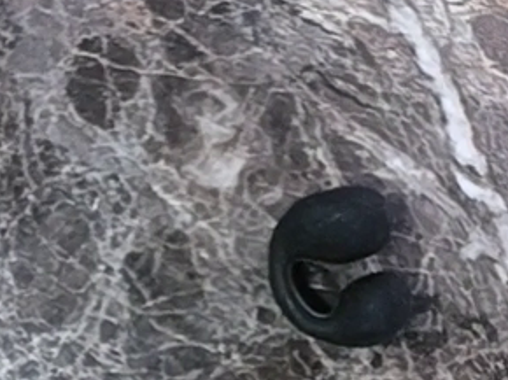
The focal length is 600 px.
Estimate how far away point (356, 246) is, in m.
0.093
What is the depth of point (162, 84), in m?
0.110
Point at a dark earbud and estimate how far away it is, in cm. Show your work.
Pixel: (340, 226)
Edge pixels: (314, 195), (358, 345)
Size in the image = √((358 - 314)² + (345 - 195)²) = 156 px
Physical size ≈ 2.5 cm
Distance from the camera = focal length × physical size / size in the image = 600 × 2.5 / 156 = 9.6 cm
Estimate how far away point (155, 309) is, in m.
0.104
